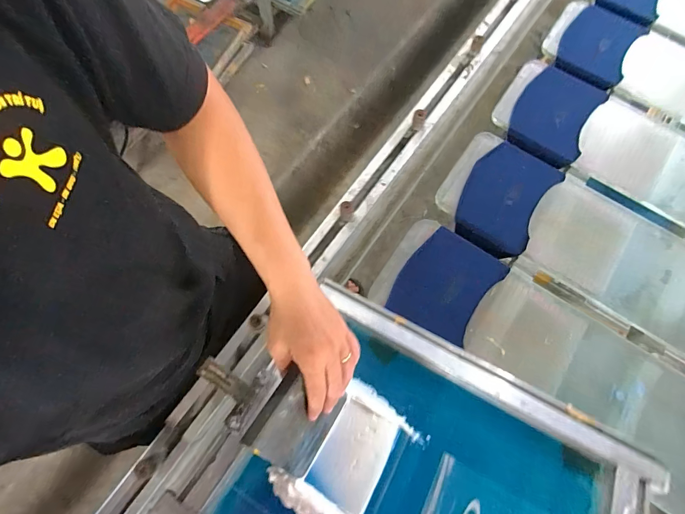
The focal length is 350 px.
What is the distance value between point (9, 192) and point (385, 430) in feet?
1.477

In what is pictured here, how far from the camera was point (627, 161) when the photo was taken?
0.688 metres

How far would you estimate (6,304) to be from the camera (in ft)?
0.669

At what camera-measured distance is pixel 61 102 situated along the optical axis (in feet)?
0.683

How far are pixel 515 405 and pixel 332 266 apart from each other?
1.090ft

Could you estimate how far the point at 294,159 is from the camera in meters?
1.663

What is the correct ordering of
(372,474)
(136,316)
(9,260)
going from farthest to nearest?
(372,474) → (136,316) → (9,260)

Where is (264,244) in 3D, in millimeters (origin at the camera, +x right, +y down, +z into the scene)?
(-86, -14, 390)

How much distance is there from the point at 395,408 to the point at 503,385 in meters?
0.151

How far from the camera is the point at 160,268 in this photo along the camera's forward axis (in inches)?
13.33

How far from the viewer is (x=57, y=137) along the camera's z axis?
20.8cm

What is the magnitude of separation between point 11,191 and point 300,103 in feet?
5.775

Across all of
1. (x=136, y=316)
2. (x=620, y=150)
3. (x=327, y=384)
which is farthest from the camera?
(x=620, y=150)

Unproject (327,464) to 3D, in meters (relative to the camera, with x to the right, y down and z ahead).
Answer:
(-0.019, 0.262, 0.446)

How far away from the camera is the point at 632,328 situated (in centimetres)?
58.7

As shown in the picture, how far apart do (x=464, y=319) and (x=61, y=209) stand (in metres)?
0.541

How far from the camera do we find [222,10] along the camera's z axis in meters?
1.478

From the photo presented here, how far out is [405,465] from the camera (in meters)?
0.459

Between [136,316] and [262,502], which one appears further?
[262,502]

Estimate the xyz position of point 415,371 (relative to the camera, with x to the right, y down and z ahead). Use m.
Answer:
(0.106, 0.167, 0.519)

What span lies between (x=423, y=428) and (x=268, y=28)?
2.033 meters

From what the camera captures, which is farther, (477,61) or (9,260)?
(477,61)

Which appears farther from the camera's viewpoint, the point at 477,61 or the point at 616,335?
the point at 477,61
